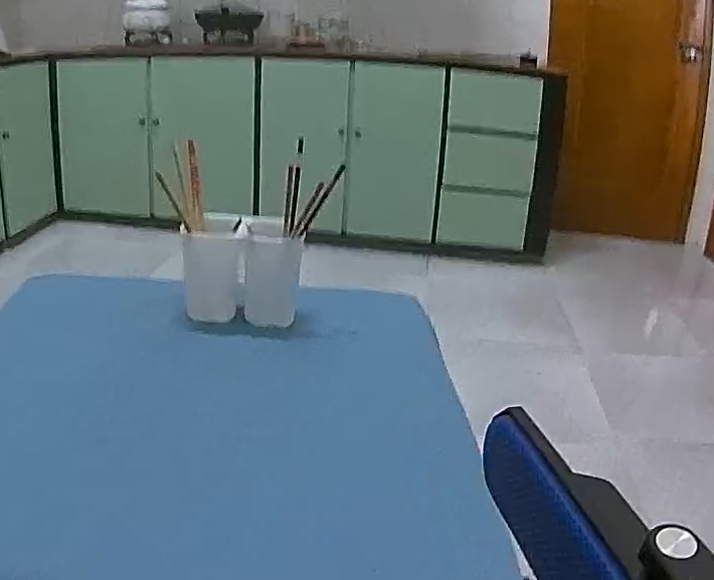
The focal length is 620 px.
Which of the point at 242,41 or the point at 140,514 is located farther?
the point at 242,41

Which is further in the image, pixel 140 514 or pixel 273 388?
pixel 273 388

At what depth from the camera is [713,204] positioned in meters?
2.79

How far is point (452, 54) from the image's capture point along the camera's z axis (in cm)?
240.6

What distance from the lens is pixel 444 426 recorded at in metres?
0.63

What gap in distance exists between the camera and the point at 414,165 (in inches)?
93.69

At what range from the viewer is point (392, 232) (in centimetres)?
250.3

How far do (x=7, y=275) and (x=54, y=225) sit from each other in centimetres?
58.3

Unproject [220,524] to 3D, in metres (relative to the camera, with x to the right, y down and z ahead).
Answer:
(-0.104, 0.193, 0.471)

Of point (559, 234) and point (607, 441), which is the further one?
point (559, 234)

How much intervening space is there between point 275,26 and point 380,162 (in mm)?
712

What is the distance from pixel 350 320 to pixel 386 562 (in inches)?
16.43

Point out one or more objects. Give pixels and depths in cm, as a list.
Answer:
- blue cloth (196, 459): 54.0 cm

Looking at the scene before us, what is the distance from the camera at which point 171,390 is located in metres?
0.64

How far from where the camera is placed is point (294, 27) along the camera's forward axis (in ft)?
7.73

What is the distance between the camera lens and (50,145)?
2.43 metres

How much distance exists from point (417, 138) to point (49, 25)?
2047 mm

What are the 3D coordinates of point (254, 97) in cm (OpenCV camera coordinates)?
(-38.9, -75.7, 232.0)
